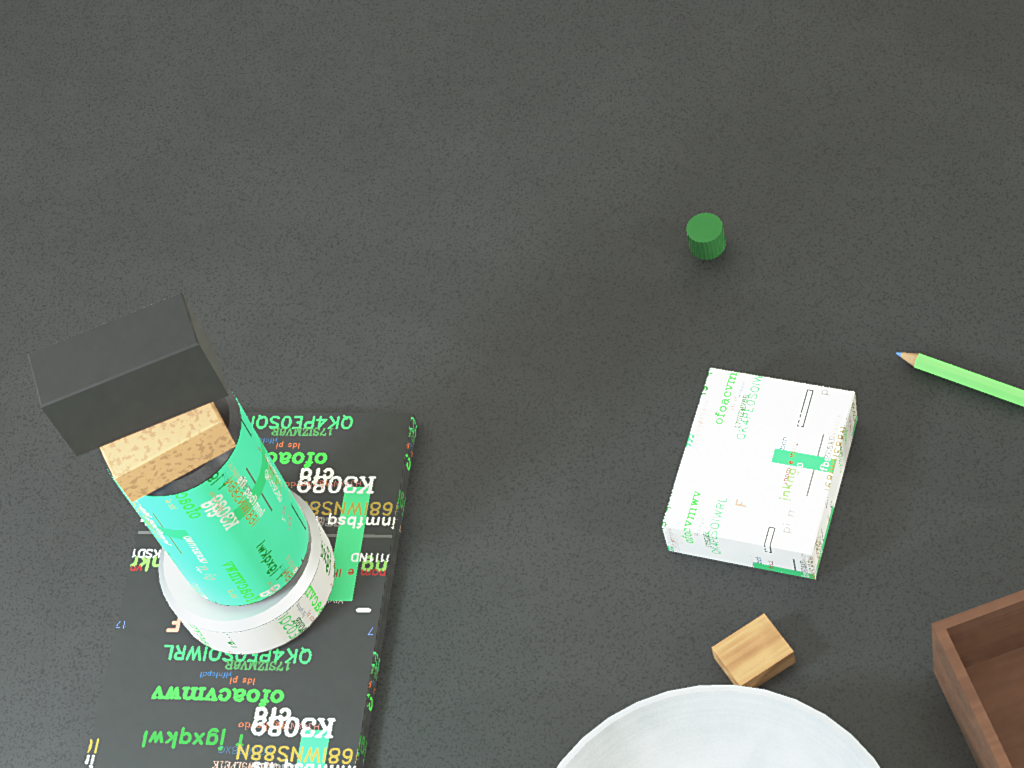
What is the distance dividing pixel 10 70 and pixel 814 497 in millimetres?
606

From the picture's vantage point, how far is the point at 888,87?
1171 mm

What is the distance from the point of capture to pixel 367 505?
3.545ft

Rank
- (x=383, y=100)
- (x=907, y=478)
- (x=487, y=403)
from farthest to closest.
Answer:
(x=383, y=100) → (x=487, y=403) → (x=907, y=478)

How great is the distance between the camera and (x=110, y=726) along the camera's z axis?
104.1cm

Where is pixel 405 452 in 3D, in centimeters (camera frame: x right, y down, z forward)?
(-5.6, 3.6, 109.3)

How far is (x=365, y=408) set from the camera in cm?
112.4

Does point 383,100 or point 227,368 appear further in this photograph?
point 383,100

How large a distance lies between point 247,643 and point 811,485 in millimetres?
290

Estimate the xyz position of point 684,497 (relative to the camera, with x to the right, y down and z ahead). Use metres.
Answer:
(0.085, 0.056, 1.026)

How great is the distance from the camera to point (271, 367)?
1150 mm

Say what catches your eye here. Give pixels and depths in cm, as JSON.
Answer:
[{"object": "box", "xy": [761, 472], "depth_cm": 102.5}]

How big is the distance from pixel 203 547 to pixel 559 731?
0.637 feet

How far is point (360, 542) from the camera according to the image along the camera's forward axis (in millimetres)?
1070

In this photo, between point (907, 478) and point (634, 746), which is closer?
point (634, 746)

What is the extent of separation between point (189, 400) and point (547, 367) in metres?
0.266

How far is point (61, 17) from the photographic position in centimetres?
132.6

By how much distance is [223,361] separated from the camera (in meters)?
1.159
